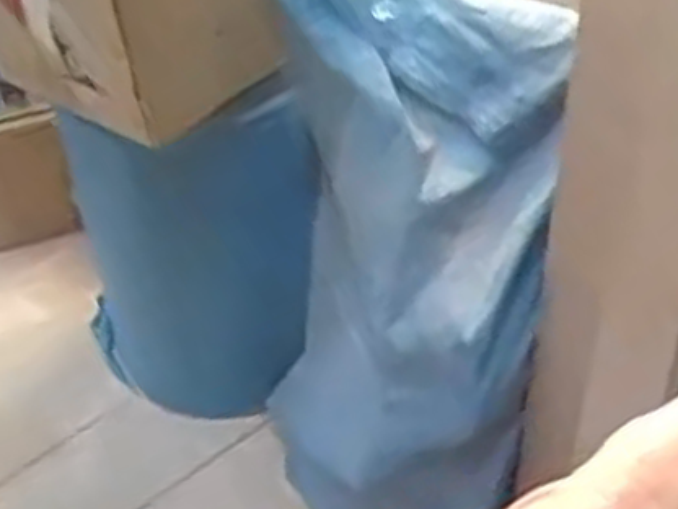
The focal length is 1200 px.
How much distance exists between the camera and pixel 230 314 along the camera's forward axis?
60.27 inches

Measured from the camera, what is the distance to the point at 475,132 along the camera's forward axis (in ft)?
4.002

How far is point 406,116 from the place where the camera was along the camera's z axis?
4.144 feet

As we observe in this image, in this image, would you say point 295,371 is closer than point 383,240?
No

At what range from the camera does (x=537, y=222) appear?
1235mm

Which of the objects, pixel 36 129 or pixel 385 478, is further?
pixel 36 129

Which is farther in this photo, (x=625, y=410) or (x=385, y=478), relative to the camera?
(x=385, y=478)

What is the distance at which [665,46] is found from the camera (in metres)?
0.987

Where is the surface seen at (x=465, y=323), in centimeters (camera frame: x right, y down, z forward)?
(13.5, 7.4, 127.2)

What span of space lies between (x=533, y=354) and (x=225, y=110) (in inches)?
17.24

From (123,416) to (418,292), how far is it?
1.850 feet

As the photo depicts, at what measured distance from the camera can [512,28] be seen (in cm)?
120.5

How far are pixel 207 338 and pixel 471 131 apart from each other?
1.689 feet

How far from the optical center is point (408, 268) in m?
1.291

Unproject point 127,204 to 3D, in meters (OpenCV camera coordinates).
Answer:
(-0.244, -0.058, 1.405)

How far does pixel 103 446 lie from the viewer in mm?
1647

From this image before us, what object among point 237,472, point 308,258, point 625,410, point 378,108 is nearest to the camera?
point 625,410

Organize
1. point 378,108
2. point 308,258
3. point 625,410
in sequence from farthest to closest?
point 308,258 → point 378,108 → point 625,410

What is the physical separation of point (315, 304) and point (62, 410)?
422 millimetres

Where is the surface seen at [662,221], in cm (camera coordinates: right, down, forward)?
(29.2, -3.0, 106.3)

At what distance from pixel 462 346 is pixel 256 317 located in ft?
1.139

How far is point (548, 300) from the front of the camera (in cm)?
125.1

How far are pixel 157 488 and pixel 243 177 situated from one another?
505 mm
